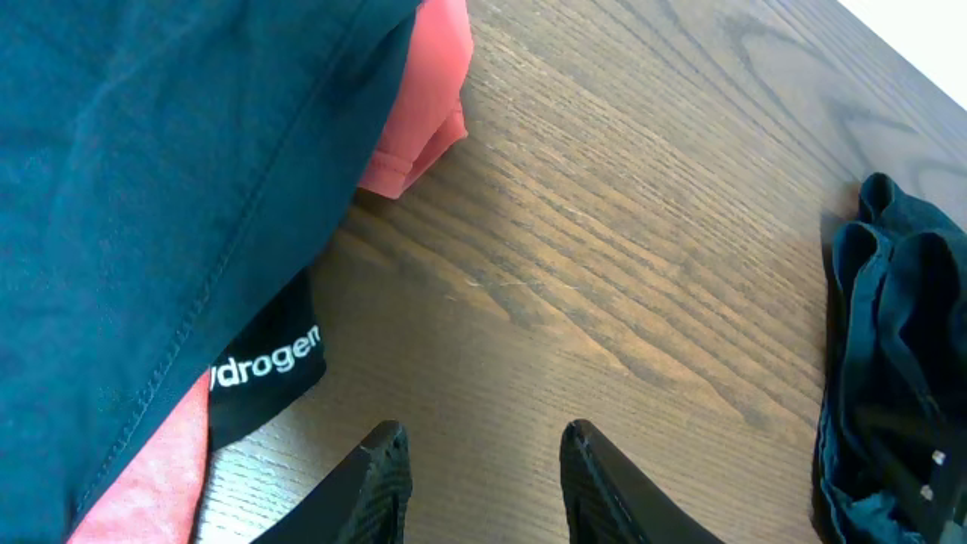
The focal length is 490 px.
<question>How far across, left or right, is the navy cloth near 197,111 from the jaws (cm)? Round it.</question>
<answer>9 centimetres left</answer>
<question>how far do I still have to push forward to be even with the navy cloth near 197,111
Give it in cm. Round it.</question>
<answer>9 centimetres</answer>
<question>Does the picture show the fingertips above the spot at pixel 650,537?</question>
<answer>Yes</answer>
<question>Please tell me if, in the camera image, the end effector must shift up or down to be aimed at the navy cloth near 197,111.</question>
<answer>Up</answer>
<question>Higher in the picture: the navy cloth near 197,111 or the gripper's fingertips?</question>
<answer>The navy cloth near 197,111</answer>
